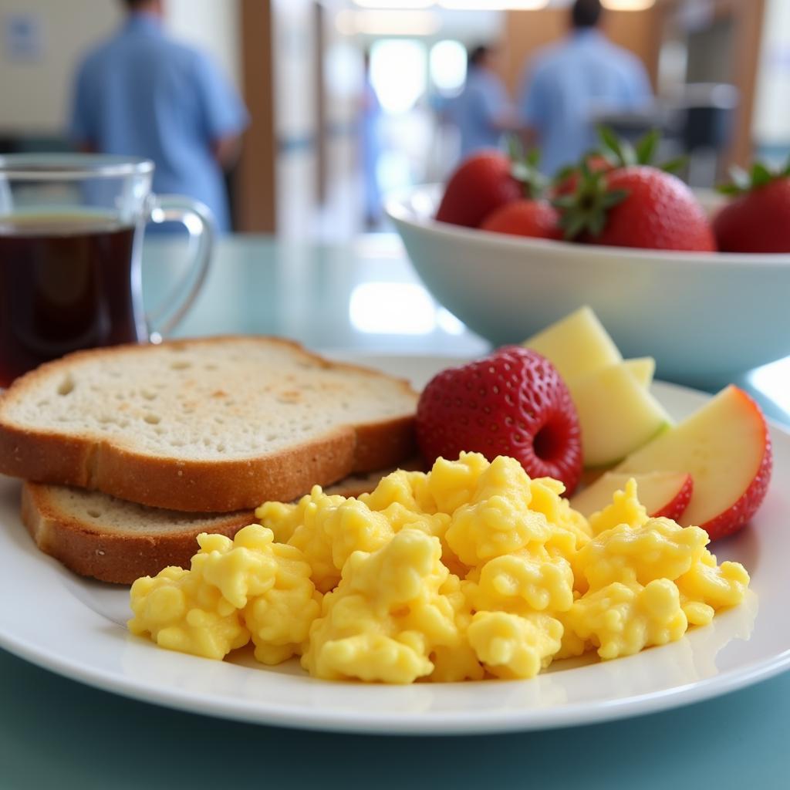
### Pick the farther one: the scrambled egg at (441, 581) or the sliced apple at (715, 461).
the sliced apple

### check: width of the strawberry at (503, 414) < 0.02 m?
no

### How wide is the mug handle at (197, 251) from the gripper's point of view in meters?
0.029 m

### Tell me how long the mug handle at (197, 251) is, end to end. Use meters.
0.056 m

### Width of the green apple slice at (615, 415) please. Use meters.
0.027 m

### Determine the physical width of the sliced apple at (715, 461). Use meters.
0.041 m

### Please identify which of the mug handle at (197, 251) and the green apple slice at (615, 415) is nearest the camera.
the green apple slice

